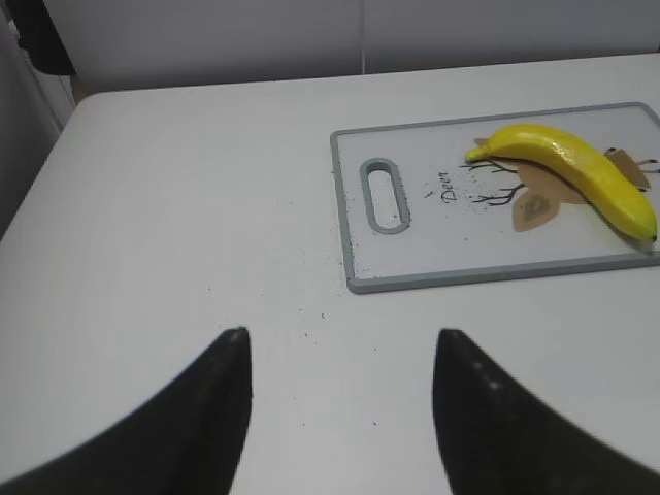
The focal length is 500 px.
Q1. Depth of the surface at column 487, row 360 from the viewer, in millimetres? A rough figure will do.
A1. It's roughly 102 millimeters from the lens.

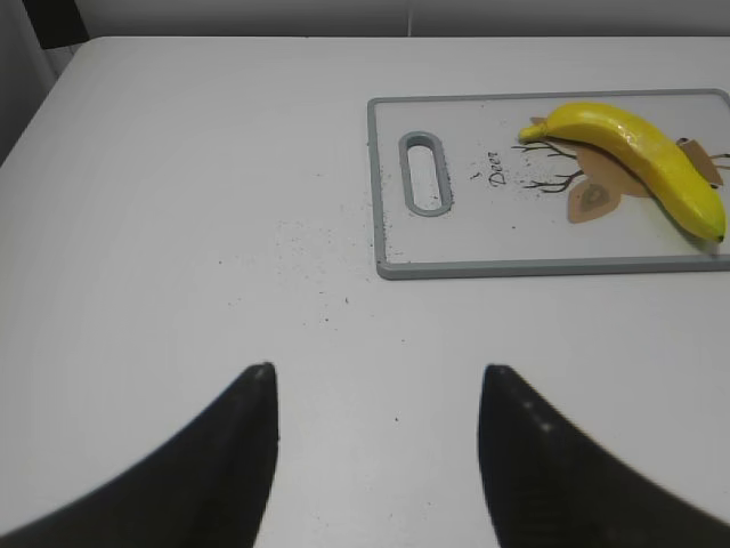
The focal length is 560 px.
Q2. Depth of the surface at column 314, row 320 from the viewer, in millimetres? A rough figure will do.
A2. It's roughly 405 millimeters from the lens.

